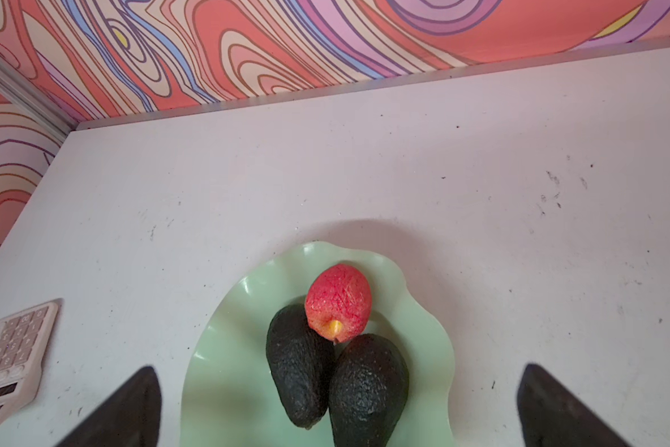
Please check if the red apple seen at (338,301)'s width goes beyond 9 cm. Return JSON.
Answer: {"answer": false}
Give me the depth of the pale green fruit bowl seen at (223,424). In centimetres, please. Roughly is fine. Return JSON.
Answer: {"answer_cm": 33}
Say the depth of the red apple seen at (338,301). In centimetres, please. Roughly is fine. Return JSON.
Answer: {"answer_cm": 31}
